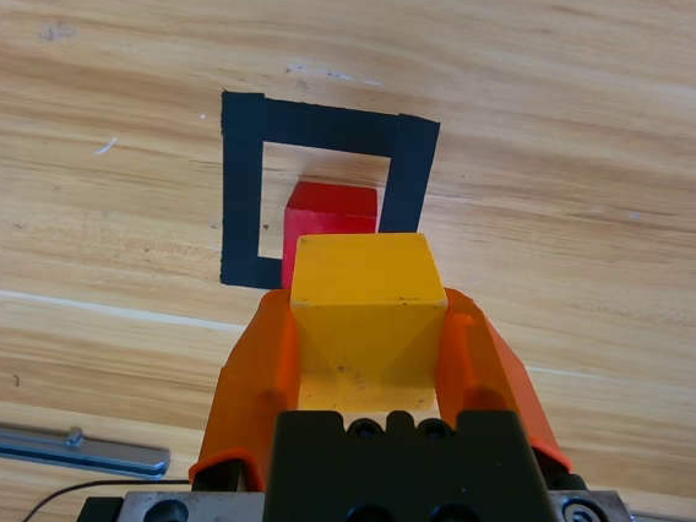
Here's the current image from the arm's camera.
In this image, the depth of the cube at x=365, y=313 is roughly 12.7 centimetres.
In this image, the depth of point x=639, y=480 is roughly 32.0 centimetres.
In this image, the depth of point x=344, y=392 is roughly 14.4 centimetres.
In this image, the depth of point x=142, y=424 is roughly 32.3 centimetres.
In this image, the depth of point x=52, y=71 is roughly 22.6 centimetres.
